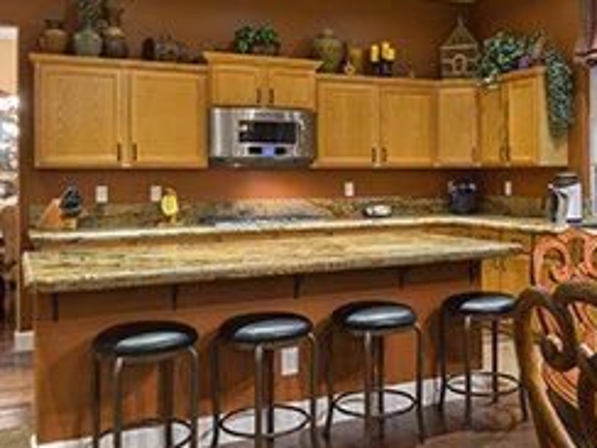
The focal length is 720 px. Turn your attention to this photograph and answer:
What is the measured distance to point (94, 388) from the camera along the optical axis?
3.24 meters

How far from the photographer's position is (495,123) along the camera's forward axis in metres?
6.20

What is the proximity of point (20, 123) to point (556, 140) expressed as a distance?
13.5 feet

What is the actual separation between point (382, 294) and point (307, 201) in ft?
8.94

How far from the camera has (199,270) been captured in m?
3.14

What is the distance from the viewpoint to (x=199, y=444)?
3.63m

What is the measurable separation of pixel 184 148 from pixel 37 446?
2930 millimetres

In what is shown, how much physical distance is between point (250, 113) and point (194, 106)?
439mm

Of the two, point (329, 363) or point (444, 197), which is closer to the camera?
point (329, 363)

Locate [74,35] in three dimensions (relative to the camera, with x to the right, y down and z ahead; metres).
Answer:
(-1.62, -1.42, 5.66)

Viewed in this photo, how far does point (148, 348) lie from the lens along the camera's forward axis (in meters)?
3.06

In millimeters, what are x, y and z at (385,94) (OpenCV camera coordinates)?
(813, -1189, 6478)

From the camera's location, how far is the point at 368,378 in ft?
11.6

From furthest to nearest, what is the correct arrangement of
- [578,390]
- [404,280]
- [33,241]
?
[33,241] → [404,280] → [578,390]

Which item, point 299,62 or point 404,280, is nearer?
point 404,280

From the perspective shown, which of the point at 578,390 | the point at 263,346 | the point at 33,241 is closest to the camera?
the point at 578,390

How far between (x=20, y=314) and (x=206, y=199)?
5.21ft

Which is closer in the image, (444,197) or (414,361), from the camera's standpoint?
(414,361)

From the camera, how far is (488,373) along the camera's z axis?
14.9 feet

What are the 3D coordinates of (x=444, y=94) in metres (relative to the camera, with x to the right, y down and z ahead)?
(1.38, -1.22, 6.57)

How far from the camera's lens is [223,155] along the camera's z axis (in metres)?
5.90

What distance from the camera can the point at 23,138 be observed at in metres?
5.73

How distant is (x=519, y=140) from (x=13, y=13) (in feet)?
13.3
